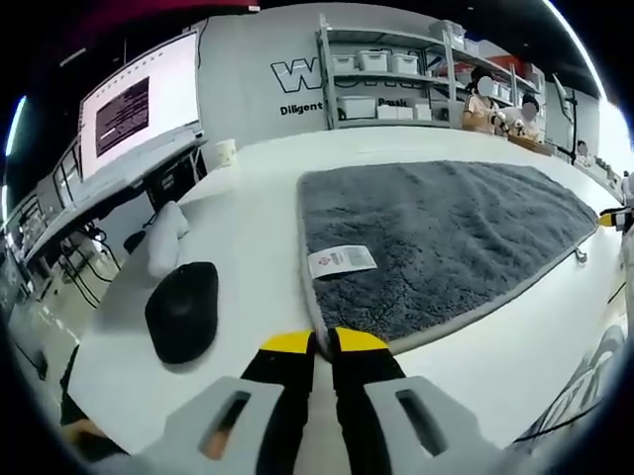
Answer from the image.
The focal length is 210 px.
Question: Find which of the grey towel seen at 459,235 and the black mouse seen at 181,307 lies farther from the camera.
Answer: grey towel

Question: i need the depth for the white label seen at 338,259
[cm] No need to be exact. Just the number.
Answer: 17

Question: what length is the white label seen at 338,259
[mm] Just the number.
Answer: 52

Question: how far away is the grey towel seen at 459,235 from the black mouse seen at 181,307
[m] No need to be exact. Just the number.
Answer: 0.25

